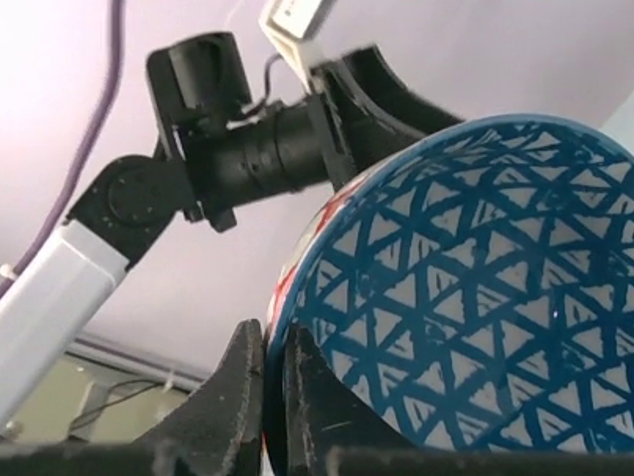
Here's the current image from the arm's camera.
Which is further off, the point at 391,22 or the point at 258,395?
=> Looks like the point at 391,22.
Tell me which of the point at 120,401 and the point at 174,33 sits nearer to the lens.
=> The point at 174,33 is nearer the lens.
For this image, determine the depth of the point at 556,217.
=> I'd estimate 19 cm.
Work out how far the point at 57,25 is from the camera's viewpoint.
=> 55 cm, roughly.
Range to the point at 496,179?
=> I'd estimate 18 cm.
What's the straight distance from the point at 120,401 over to the point at 174,33?
=> approx 50 cm
